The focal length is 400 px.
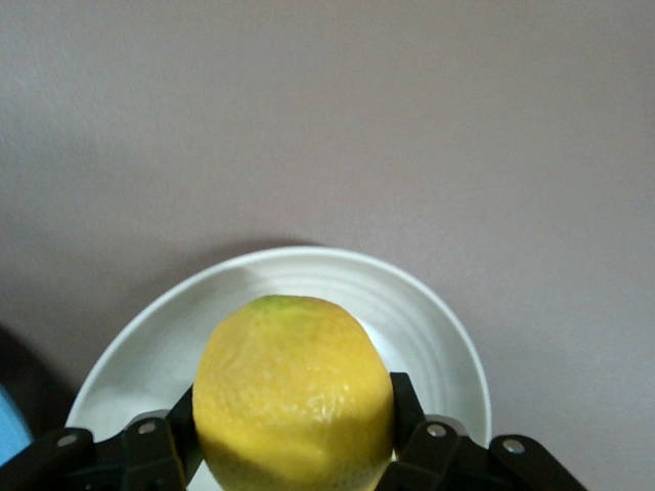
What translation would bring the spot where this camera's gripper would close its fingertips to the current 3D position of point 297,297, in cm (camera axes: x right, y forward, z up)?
(-0.1, -2.4, 4.6)

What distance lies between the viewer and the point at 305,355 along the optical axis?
12.0cm

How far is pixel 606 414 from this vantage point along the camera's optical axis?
10.09 inches

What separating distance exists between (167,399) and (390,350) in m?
0.108

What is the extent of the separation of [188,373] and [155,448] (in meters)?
0.076

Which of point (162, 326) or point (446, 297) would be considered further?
point (446, 297)

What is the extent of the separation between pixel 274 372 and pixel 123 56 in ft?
0.490

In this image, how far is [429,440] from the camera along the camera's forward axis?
0.108 meters

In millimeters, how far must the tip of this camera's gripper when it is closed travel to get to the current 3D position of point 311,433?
53

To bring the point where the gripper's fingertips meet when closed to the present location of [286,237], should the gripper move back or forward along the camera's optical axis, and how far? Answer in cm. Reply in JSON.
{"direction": "forward", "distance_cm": 2.9}

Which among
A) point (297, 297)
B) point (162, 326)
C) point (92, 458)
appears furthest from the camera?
point (162, 326)

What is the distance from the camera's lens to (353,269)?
7.20 inches

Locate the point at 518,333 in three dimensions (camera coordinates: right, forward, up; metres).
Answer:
(0.111, 0.233, -0.050)

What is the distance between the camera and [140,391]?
0.169 m

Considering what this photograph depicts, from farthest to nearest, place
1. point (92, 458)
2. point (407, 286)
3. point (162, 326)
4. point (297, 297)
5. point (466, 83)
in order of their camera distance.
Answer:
point (466, 83)
point (407, 286)
point (162, 326)
point (297, 297)
point (92, 458)

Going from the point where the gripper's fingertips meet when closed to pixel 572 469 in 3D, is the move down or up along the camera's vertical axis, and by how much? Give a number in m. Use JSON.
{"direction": "down", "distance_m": 0.078}

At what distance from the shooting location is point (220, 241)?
7.29 inches

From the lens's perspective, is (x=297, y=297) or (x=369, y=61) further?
(x=369, y=61)

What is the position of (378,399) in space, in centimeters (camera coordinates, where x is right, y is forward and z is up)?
(1.5, 12.6, -4.8)

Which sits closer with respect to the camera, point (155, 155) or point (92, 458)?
point (92, 458)

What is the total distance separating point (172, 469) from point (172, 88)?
0.152 metres

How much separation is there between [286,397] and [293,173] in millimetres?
112

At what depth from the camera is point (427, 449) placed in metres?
0.103

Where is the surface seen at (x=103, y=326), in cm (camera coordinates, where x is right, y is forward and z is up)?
(-10.0, 17.4, -3.4)

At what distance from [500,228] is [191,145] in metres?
0.170

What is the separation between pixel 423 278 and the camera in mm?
214

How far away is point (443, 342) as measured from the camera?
0.199 metres
